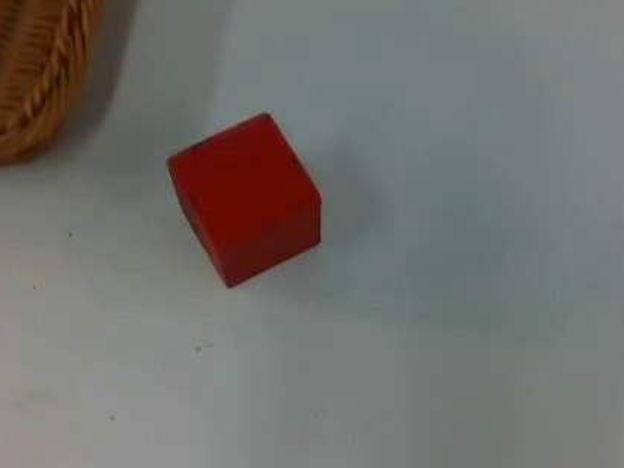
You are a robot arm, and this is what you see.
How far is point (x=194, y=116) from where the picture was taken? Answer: about 460 mm
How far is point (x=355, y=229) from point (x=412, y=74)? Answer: about 93 mm
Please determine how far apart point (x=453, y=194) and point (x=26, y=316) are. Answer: about 203 mm
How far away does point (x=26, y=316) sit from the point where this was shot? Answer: about 412 mm
